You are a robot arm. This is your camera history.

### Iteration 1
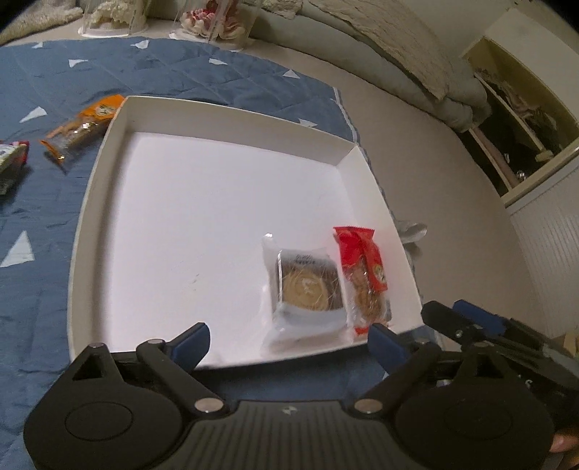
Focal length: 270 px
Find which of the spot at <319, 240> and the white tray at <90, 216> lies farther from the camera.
The spot at <319, 240>.
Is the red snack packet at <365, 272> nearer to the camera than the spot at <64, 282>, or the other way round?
The spot at <64, 282>.
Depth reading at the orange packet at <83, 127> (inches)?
About 8.2 inches.

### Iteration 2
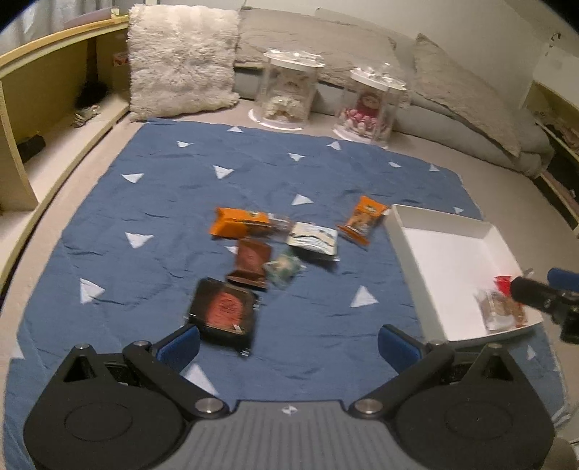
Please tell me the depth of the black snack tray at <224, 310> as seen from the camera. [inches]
About 11.5 inches.
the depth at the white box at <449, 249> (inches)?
About 19.7 inches.

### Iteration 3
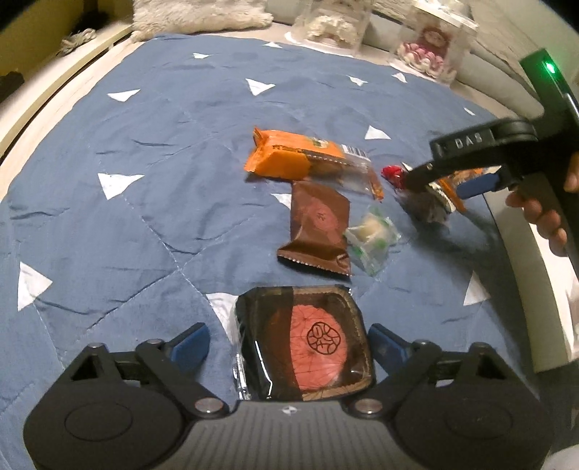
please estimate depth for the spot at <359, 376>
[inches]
About 4.7 inches.
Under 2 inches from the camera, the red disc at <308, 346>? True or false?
False.
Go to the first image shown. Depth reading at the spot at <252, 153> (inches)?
About 12.9 inches.
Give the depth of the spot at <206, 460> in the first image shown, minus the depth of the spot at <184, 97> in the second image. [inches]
-22.2 inches.
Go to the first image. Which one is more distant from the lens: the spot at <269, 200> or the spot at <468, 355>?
The spot at <269, 200>.
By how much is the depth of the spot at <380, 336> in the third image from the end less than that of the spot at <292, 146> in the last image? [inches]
3.6 inches.
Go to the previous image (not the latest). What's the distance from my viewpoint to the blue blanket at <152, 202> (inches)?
About 15.9 inches.
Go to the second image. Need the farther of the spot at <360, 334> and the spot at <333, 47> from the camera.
The spot at <333, 47>.
